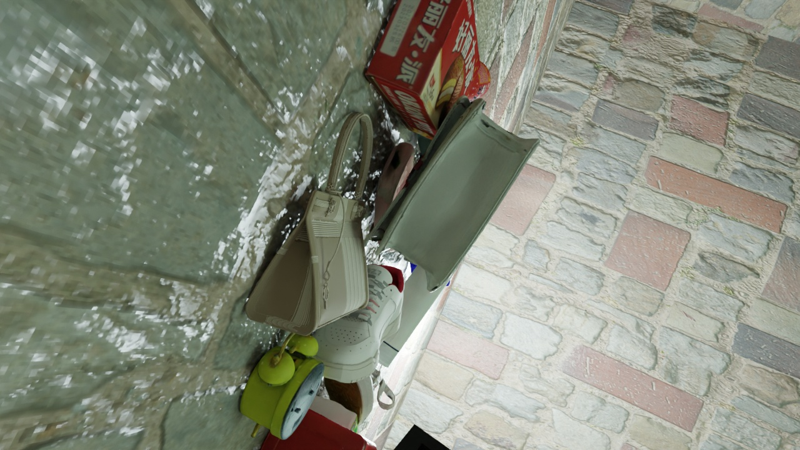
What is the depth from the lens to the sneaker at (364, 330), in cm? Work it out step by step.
Edges: (402, 277), (324, 377)
True size across the line of sight ≈ 16.1 cm
Size in the image = √((402 − 324)² + (377 − 277)²) = 127 px
Focal length ≈ 570 px
Depth = focal length × true size / size in the image = 570 × 16.1 / 127 = 72.3 cm
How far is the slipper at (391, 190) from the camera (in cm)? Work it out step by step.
Edges: (413, 146), (369, 235)
True size across the line of sight ≈ 13.2 cm
Size in the image = √((413 − 369)² + (235 − 146)²) = 99 px
Depth = focal length × true size / size in the image = 570 × 13.2 / 99 = 76.0 cm
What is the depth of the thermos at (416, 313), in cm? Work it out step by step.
Edges: (424, 270), (382, 365)
True size across the line of sight ≈ 19.0 cm
Size in the image = √((424 − 382)² + (365 − 270)²) = 104 px
Depth = focal length × true size / size in the image = 570 × 19.0 / 104 = 104.1 cm
